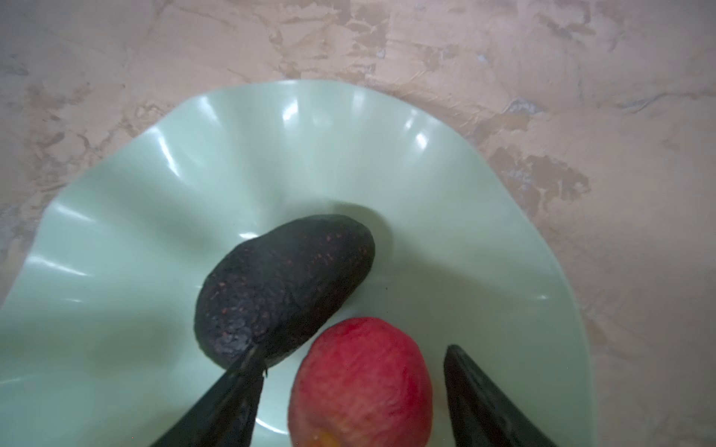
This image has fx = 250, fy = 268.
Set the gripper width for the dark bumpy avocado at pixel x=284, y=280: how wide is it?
52 millimeters.
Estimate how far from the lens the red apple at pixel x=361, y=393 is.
92 millimeters.
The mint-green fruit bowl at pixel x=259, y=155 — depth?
140 millimeters.
